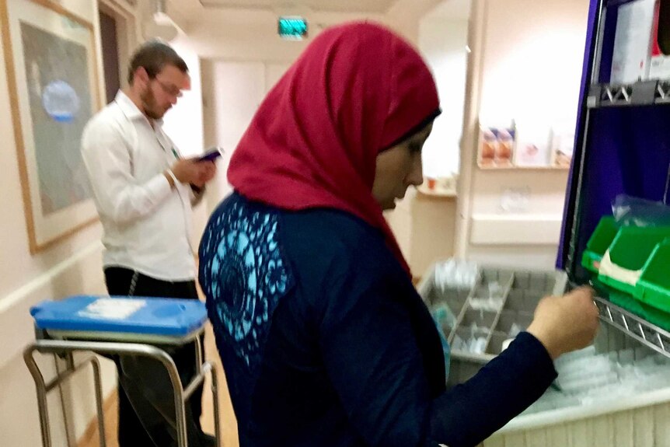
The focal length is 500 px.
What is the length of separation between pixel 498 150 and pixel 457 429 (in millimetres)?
1872

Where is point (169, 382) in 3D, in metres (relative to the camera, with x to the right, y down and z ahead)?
(-0.47, 0.45, 1.42)

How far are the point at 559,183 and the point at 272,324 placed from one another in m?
2.05

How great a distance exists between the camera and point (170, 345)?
1191 millimetres

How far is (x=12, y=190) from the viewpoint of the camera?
148 cm

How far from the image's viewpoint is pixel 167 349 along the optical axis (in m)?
1.23

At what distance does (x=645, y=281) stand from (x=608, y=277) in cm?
12

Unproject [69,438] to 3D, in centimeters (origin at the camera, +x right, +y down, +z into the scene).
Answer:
(-79, 64, 147)

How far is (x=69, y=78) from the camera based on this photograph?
1897 millimetres

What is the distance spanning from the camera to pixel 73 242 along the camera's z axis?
1928 mm

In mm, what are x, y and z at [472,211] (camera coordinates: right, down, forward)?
(643, -58, 2326)

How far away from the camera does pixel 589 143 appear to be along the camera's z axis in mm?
1213

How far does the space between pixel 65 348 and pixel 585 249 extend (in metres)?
1.25

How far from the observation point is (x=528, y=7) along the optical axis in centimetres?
215

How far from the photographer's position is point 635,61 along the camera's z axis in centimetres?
99

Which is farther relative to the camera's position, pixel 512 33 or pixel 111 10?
pixel 111 10

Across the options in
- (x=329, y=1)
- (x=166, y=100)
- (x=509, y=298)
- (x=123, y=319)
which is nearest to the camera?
(x=123, y=319)

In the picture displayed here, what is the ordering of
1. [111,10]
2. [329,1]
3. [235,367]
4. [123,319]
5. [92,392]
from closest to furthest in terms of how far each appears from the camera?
[235,367] → [123,319] → [92,392] → [111,10] → [329,1]

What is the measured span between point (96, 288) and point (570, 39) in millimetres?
2322

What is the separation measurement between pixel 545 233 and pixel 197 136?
10.6ft

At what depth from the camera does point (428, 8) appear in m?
3.59

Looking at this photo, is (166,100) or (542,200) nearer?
(166,100)
